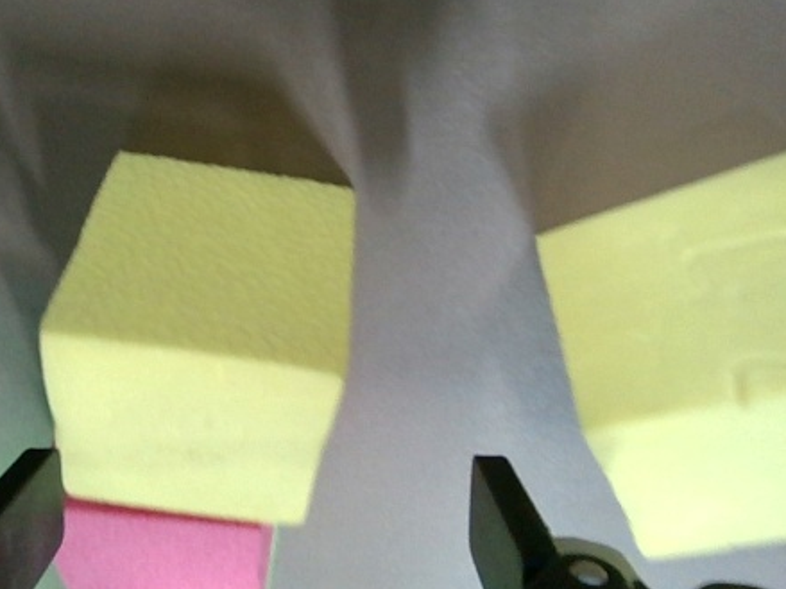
(1) lateral offset of the pink block at 136,559 from the gripper fingers?
[A] right: 37 millimeters
[B] left: 37 millimeters
Solution: [B] left: 37 millimeters
(2) How far must I translate sideways so my jaws align with the yellow block at 718,299?
[A] left: 92 millimeters
[B] right: 92 millimeters
Solution: [B] right: 92 millimeters
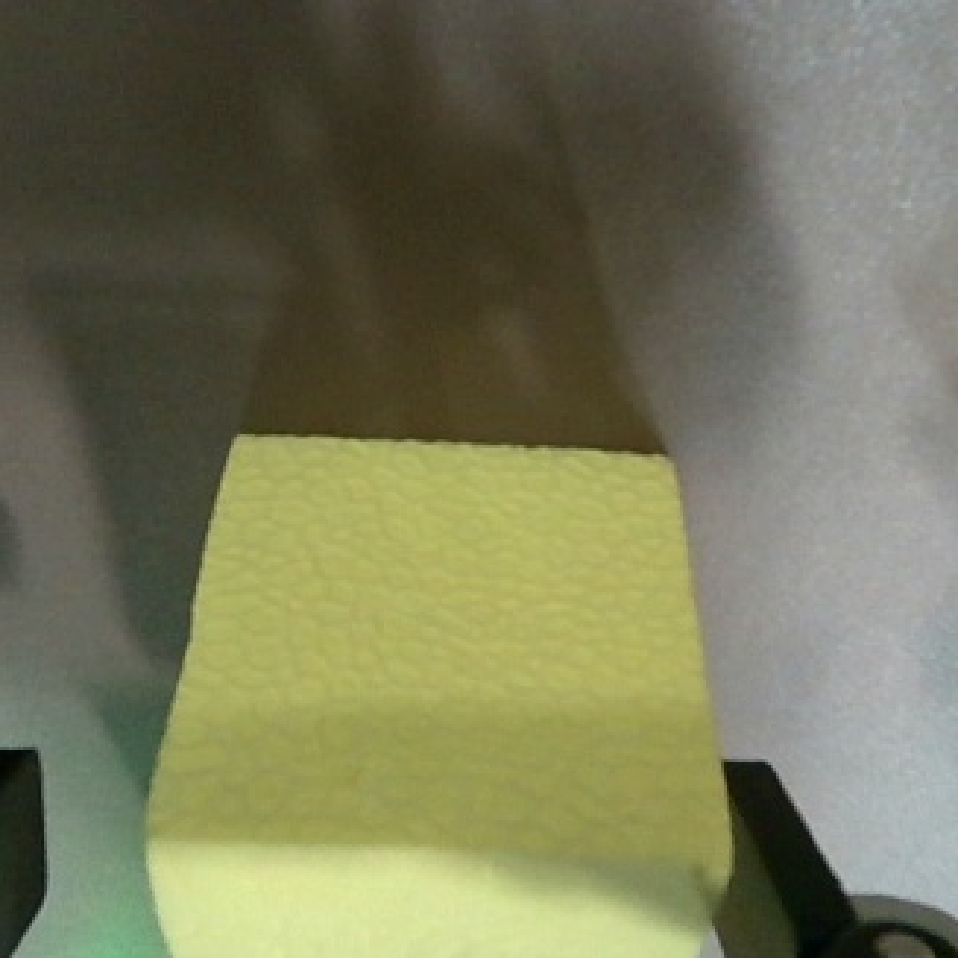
(3) lateral offset of the yellow block at 437,815 from the gripper fingers?
Solution: right: 9 millimeters
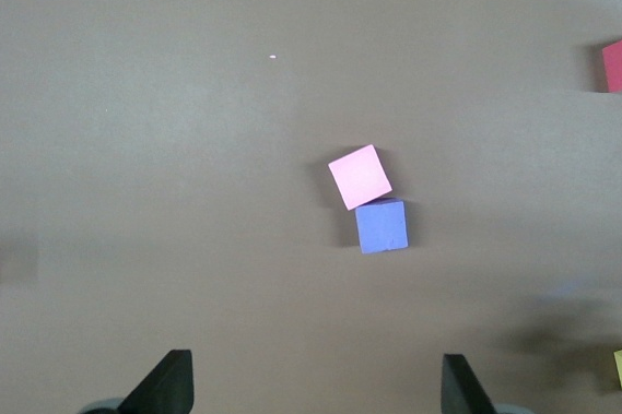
(4) lateral offset of the pink block at 359,173 from the gripper fingers?
[A] right: 28 millimeters
[B] left: 28 millimeters
Solution: [A] right: 28 millimeters
